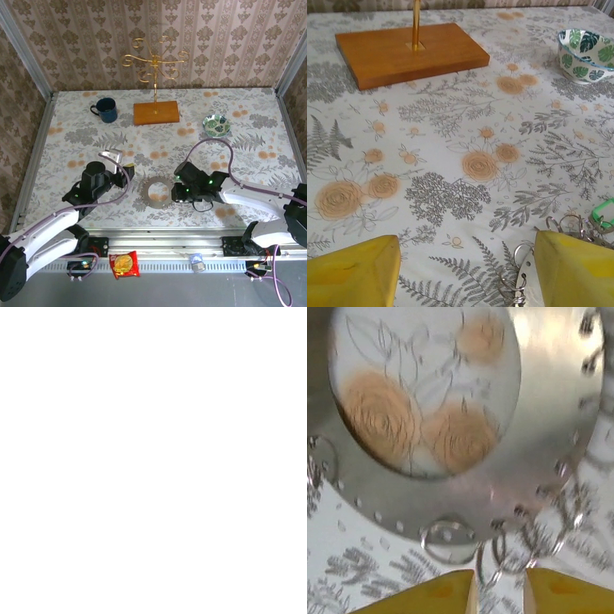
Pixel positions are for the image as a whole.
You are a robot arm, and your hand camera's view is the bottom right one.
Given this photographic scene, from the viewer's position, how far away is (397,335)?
160mm

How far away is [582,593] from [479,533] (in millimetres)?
87

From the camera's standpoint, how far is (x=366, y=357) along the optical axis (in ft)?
0.556

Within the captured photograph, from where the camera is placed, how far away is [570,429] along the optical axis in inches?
5.32

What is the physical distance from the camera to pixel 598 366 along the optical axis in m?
0.126

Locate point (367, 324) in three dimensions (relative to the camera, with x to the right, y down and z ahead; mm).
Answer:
(-37, -54, 165)

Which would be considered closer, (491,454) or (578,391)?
(578,391)

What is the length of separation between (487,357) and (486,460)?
37 mm

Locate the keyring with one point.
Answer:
(562, 336)

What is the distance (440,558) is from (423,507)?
0.073 ft

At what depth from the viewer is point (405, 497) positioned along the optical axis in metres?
0.176

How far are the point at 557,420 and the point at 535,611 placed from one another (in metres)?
0.077

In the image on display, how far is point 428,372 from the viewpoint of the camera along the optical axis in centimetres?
15.7

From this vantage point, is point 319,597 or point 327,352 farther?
point 319,597

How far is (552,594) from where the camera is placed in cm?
7.8

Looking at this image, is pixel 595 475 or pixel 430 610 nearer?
pixel 430 610

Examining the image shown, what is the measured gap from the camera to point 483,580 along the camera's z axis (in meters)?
0.167

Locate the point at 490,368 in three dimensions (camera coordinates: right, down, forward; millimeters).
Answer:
(11, -32, 144)
